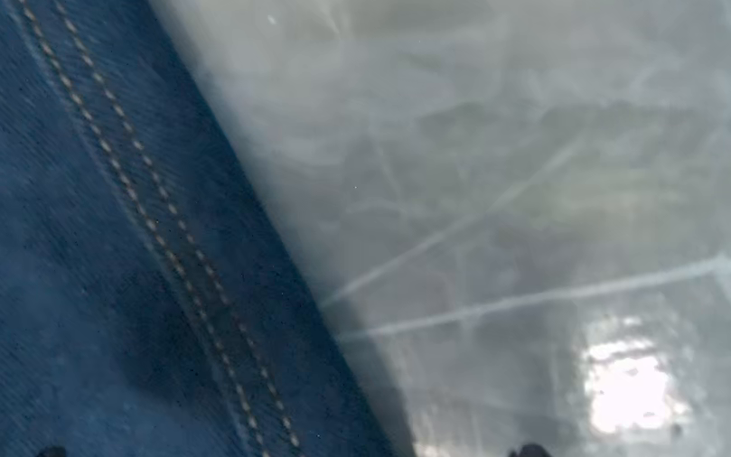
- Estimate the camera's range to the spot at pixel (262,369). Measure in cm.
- approximately 10.9 cm
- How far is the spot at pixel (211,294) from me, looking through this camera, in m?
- approximately 0.105 m
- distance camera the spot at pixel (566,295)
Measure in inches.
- approximately 4.2 in
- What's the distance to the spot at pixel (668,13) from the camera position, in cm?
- approximately 9.3 cm
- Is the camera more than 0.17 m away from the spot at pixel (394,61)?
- no
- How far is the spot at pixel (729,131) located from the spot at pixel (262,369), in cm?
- approximately 8.2 cm
